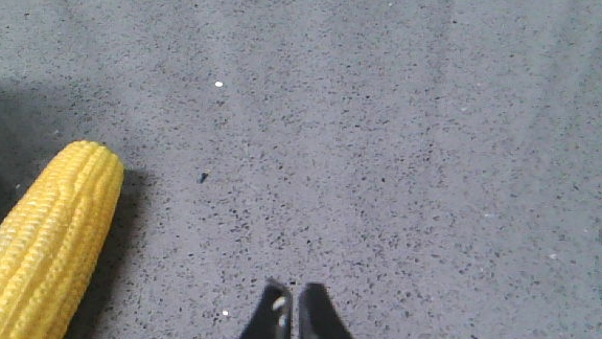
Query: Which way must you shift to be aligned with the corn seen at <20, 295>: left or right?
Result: It's left for the corn seen at <20, 295>.
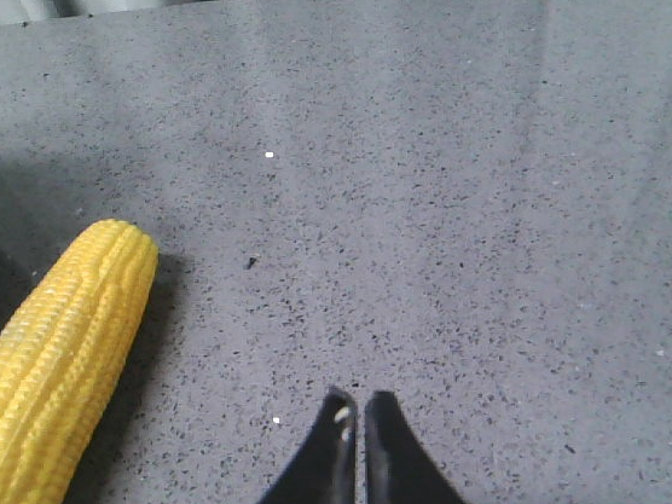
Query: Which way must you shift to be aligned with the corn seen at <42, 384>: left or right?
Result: It's left for the corn seen at <42, 384>.
